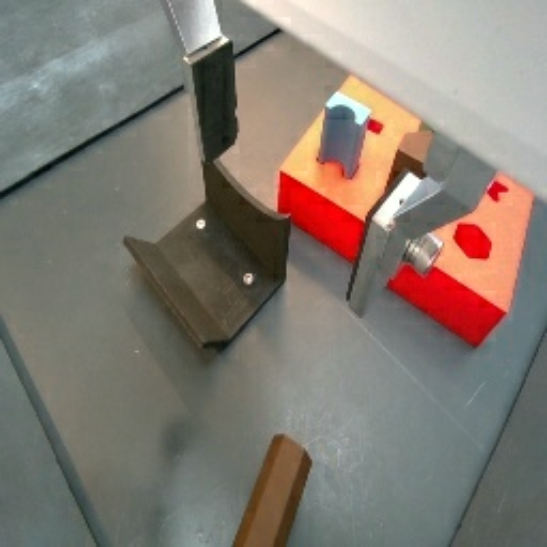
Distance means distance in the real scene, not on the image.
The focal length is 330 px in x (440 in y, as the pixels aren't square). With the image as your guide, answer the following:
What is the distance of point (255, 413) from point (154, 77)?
1.244 feet

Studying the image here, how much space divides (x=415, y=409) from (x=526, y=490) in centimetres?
8.1

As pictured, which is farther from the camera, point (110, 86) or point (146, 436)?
point (110, 86)

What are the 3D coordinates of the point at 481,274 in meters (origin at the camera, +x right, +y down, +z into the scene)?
(0.190, 0.001, 0.293)

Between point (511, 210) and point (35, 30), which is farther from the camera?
point (35, 30)

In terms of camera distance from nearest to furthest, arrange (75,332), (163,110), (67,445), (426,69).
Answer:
(426,69) < (67,445) < (75,332) < (163,110)

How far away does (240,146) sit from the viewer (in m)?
0.438

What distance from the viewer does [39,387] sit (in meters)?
0.288

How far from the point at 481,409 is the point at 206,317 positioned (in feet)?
0.828

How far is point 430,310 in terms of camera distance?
12.84 inches

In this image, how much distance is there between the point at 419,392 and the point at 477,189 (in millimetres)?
245

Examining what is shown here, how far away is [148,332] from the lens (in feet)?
1.032

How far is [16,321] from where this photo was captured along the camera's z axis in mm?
316

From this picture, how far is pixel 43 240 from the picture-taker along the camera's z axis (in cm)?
36.0

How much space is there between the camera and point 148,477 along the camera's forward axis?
25.9 centimetres

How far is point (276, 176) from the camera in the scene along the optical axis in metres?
0.415

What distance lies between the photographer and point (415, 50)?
6.5cm

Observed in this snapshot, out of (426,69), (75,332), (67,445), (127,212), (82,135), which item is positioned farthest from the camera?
(82,135)

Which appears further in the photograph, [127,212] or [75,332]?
[127,212]

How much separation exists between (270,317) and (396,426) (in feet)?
0.435

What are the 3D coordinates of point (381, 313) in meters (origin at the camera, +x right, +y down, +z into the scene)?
(0.113, 0.030, 0.331)

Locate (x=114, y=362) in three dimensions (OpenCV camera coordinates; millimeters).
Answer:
(-139, 60, 301)

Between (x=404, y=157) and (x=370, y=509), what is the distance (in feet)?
0.717
